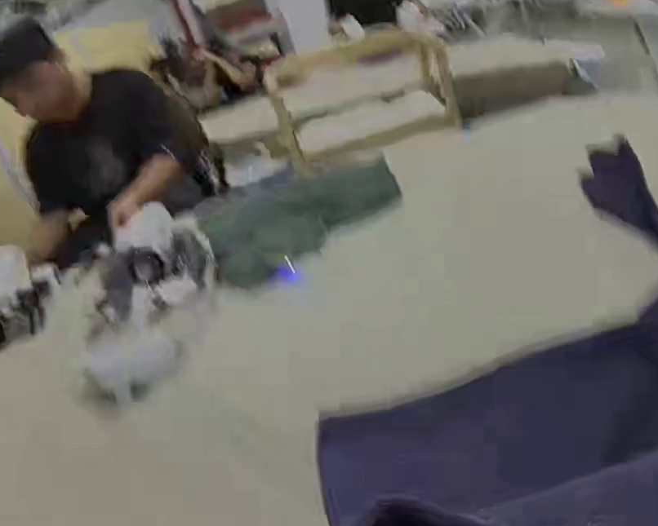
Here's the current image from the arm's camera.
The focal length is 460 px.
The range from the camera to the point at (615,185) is 51.9 cm.
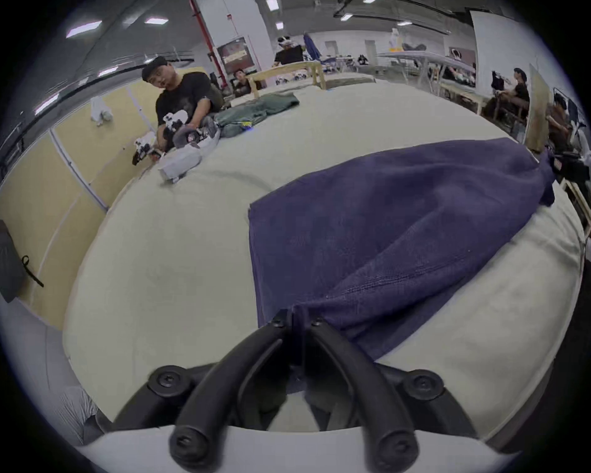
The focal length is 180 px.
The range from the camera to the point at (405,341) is 10.3 cm.
